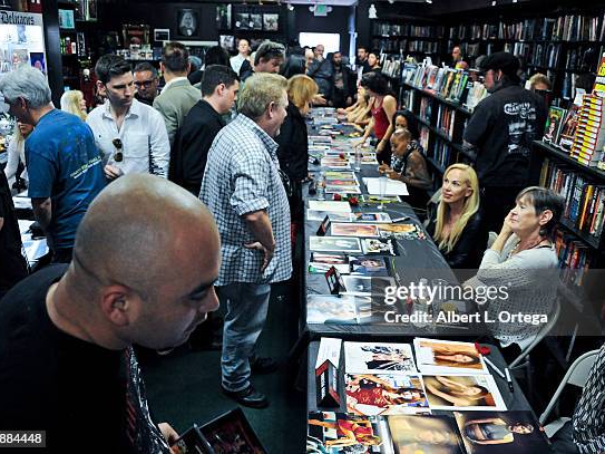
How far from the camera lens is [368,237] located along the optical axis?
9.72 feet

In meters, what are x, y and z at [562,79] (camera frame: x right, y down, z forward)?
(3.64, -2.06, 7.27)

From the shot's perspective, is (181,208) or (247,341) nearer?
(181,208)

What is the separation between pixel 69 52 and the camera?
25.2 ft

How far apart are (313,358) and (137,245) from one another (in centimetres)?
119

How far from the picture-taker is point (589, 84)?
540 cm

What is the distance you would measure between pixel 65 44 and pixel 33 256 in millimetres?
6074

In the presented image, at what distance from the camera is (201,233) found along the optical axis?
0.85 m

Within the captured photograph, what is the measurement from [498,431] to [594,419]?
41cm

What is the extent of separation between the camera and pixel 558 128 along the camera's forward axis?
3.08 metres

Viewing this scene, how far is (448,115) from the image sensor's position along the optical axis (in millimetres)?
6008

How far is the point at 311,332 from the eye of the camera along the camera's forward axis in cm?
200

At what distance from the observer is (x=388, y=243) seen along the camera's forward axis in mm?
2874

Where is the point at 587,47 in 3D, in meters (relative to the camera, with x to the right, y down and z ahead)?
(3.70, -2.33, 6.71)

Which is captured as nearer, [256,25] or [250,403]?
[250,403]

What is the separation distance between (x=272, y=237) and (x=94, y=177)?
3.16 feet

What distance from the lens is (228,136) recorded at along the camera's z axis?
2225 mm

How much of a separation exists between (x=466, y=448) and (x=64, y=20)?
8080 millimetres

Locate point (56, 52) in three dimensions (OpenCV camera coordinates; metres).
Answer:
(-2.83, -2.00, 6.03)

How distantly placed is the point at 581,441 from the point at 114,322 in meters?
1.63

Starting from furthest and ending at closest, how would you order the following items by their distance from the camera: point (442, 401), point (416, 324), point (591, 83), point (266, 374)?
point (591, 83)
point (266, 374)
point (416, 324)
point (442, 401)

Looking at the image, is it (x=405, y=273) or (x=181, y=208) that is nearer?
(x=181, y=208)

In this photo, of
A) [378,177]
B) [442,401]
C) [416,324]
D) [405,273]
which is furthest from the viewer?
[378,177]
